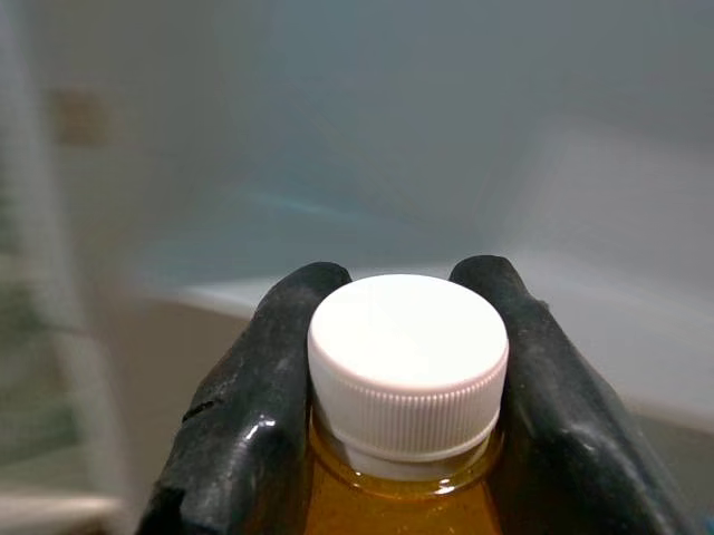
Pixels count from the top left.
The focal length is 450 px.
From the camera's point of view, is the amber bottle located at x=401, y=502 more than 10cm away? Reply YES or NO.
NO
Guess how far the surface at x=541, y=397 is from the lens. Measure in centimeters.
About 5.7cm
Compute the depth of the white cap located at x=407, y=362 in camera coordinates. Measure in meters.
About 0.058m
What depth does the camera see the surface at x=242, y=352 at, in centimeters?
About 6.4cm
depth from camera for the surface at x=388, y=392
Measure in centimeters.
About 5.5cm
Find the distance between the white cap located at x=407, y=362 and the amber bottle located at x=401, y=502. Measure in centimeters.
About 2.0cm
